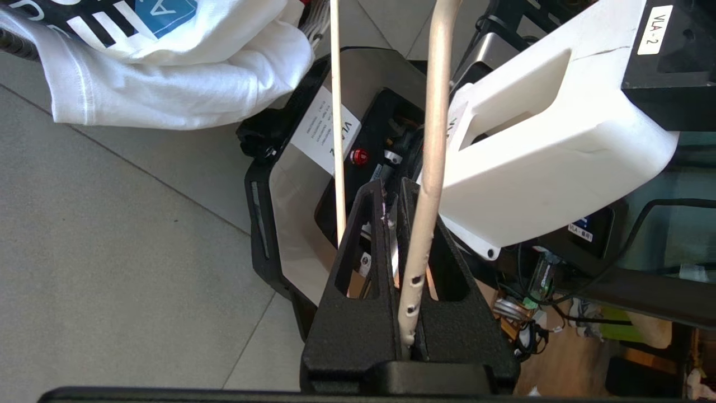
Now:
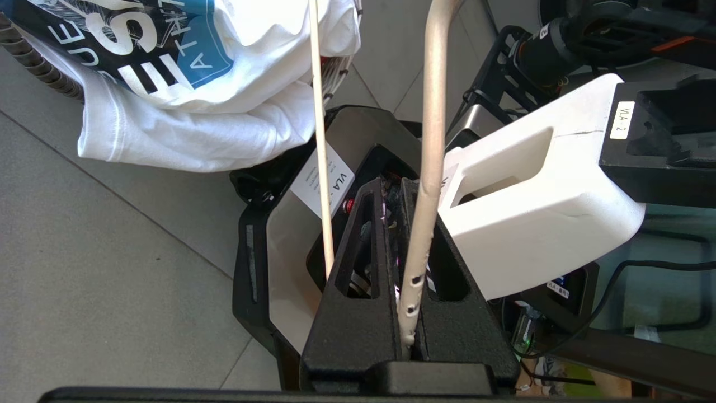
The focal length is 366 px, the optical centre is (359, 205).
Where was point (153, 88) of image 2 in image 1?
[110, 41]
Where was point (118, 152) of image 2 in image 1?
[92, 114]
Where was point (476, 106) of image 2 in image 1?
[490, 35]
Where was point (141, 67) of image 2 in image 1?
[93, 17]
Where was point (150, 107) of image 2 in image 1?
[116, 63]
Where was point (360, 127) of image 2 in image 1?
[364, 71]
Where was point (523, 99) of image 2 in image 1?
[545, 22]
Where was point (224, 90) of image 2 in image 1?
[190, 37]
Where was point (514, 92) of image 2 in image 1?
[534, 15]
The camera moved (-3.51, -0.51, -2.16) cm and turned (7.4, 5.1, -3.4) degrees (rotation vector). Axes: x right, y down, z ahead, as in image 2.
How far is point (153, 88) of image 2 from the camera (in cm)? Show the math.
Same point in image 1: (110, 41)
Lens distortion: small
Corrected for the turn = (110, 41) rotated by (-7.4, -5.1, 3.4) degrees = (83, 71)
Parallax in x = 83 - 153 = -70 px
Pixels from centre = 83 - 359 = -276 px
Depth = (focal length * move right - pixels from centre * move ahead) / parallax = (366 * (-3.51) - (-276) * (-2.16)) / (-70) = (-1284.66 - 596.16) / (-70) = -1880.82 / (-70) = 26.9 cm
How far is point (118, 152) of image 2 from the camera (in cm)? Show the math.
Same point in image 1: (92, 114)
Lens distortion: small
Corrected for the turn = (92, 114) rotated by (-7.4, -5.1, 3.4) degrees = (52, 141)
Parallax in x = 52 - 118 = -66 px
Pixels from centre = 52 - 359 = -307 px
Depth = (focal length * move right - pixels from centre * move ahead) / parallax = (366 * (-3.51) - (-307) * (-2.16)) / (-66) = (-1284.66 - 663.12) / (-66) = -1947.78 / (-66) = 29.5 cm
